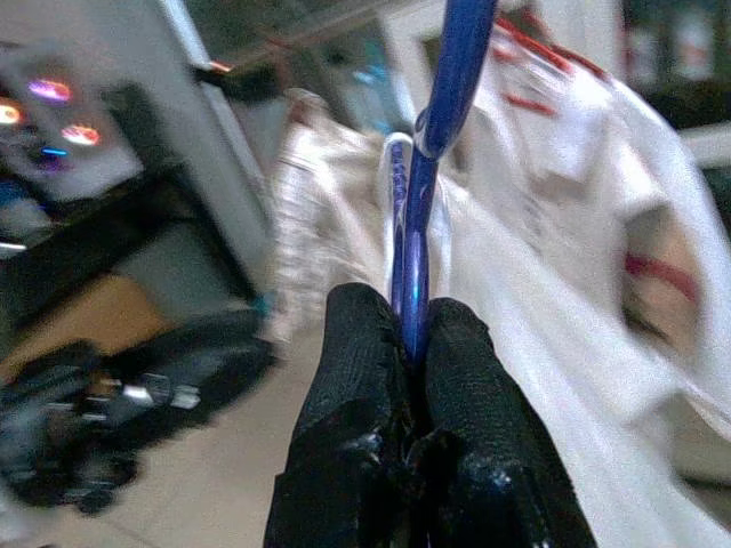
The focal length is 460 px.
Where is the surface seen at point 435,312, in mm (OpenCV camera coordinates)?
(14, 9, 87)

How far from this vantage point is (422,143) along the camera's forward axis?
7.9cm

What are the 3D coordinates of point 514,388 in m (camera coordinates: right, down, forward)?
(0.023, 0.018, 0.069)

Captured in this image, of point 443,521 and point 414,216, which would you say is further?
point 414,216

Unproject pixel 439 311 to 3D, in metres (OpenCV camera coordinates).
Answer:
(0.014, 0.008, 0.087)

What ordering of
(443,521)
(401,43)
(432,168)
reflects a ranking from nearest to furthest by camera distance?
(443,521) < (432,168) < (401,43)

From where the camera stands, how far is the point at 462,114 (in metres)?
0.07

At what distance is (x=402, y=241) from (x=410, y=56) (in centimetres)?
97.5

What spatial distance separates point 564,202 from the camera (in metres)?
0.45

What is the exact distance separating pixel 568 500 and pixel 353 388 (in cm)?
3.1

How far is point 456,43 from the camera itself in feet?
0.21

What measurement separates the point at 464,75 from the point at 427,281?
0.04 m

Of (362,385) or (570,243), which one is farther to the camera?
(570,243)

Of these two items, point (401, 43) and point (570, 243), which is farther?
point (401, 43)

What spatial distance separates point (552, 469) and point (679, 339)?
0.44m

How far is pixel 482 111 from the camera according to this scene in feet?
1.56

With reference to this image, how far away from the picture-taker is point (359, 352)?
0.231ft

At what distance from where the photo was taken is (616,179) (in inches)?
15.14

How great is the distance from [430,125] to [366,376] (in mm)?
41

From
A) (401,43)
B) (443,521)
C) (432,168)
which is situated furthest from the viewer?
(401,43)

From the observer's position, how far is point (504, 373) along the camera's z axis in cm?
7.1

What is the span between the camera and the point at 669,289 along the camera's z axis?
1.317 ft
